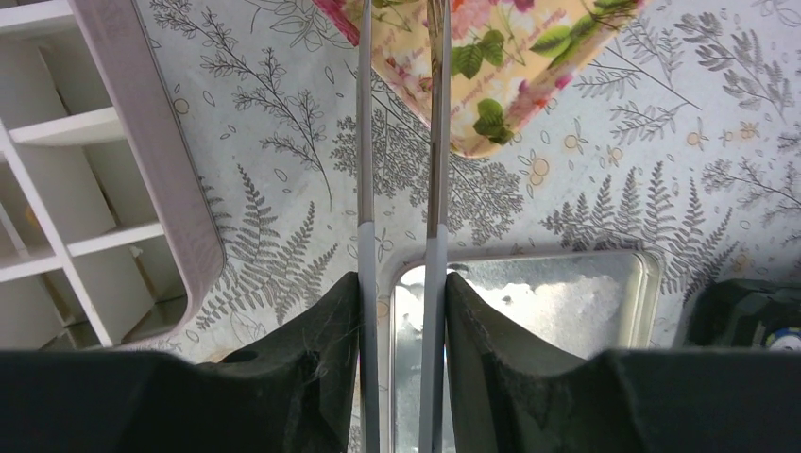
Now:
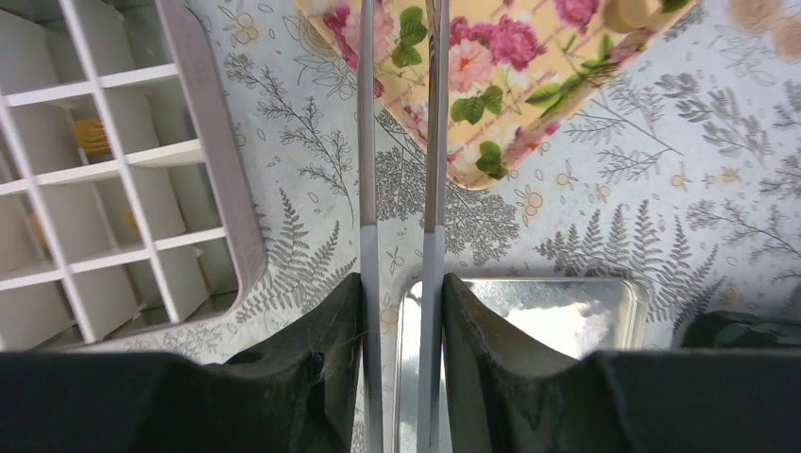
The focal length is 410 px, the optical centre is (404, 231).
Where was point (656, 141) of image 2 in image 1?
[674, 93]
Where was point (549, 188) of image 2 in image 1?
[556, 152]
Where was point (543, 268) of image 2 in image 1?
[549, 244]
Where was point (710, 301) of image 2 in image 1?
[722, 269]
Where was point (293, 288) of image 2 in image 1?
[263, 284]
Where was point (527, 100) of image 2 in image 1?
[532, 48]
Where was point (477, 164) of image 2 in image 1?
[475, 127]
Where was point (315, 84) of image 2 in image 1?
[273, 31]
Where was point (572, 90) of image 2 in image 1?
[584, 34]
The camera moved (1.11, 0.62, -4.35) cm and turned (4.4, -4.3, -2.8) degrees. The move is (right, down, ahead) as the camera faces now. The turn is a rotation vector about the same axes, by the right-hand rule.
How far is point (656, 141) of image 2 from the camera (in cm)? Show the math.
Same point in image 1: (674, 93)
Lens distortion: small
Corrected for the turn = (674, 93) rotated by (-4.4, 4.3, 2.8) degrees = (720, 135)
Disparity in x = 720 - 656 = 64 px
Pixels from centre = 720 - 404 = 316 px
Depth = (focal length * move right - pixels from centre * move ahead) / disparity = (410 * 1.11 - 316 * (-4.35)) / 64 = (455.1 - (-1374.6)) / 64 = 1829.7 / 64 = 28.6 cm
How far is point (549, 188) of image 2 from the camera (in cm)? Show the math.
Same point in image 1: (556, 152)
Lens distortion: small
Corrected for the turn = (556, 152) rotated by (-4.4, 4.3, 2.8) degrees = (593, 191)
Disparity in x = 593 - 549 = 44 px
Pixels from centre = 593 - 404 = 189 px
Depth = (focal length * move right - pixels from centre * move ahead) / disparity = (410 * 1.11 - 189 * (-4.35)) / 44 = (455.1 - (-822.15)) / 44 = 1277.25 / 44 = 29.0 cm
